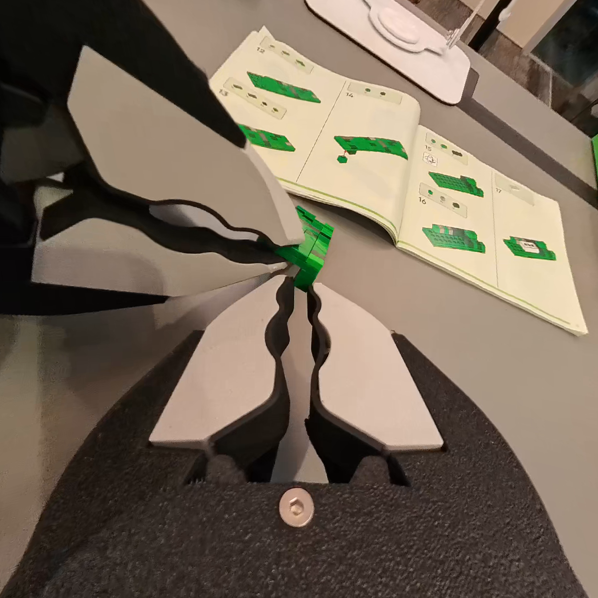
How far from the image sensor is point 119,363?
145 mm

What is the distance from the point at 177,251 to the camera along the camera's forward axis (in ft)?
0.331

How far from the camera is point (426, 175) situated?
288 mm

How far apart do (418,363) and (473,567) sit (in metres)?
0.046

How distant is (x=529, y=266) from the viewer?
285 millimetres

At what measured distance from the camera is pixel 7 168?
3.17 inches

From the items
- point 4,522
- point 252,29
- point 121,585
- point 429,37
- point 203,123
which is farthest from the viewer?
point 429,37

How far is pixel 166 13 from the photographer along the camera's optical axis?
26.4 centimetres

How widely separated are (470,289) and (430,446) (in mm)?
225

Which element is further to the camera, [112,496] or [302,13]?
[302,13]

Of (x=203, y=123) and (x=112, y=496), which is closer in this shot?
(x=112, y=496)

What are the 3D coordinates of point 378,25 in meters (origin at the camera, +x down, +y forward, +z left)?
(-0.337, 0.371, -0.100)

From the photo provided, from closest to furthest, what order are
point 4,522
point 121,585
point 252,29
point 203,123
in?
point 121,585 → point 203,123 → point 4,522 → point 252,29

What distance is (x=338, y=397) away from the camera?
2.85 inches

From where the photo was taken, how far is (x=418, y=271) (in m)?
0.237

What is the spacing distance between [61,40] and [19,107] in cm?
1.6

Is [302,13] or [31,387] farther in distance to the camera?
[302,13]

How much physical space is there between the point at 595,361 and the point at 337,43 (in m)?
0.420

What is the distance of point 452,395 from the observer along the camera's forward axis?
73 millimetres

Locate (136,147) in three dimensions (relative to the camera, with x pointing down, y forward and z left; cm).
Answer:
(-3.8, 7.6, 4.1)

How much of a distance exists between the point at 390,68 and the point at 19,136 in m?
0.410

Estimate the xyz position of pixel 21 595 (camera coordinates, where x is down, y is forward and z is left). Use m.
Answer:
(0.043, 0.042, 0.040)

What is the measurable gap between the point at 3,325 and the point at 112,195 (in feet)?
0.335
